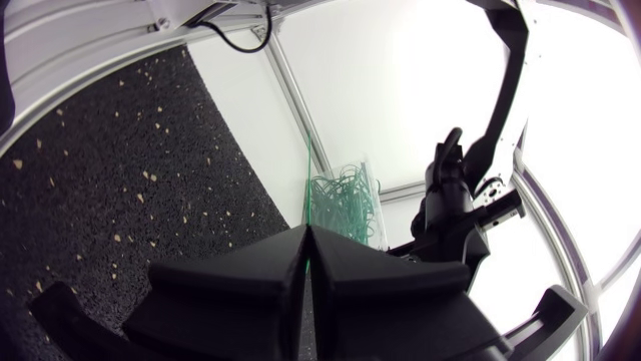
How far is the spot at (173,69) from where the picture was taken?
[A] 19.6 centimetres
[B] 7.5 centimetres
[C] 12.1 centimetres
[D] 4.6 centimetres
A
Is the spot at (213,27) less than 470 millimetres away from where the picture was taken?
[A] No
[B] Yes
B
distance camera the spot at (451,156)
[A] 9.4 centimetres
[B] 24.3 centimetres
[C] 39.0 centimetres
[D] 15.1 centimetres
B
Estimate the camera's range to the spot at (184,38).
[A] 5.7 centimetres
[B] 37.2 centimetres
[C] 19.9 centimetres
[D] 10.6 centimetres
C
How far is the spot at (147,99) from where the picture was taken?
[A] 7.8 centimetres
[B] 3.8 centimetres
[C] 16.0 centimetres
C
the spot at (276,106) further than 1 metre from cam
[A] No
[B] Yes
A
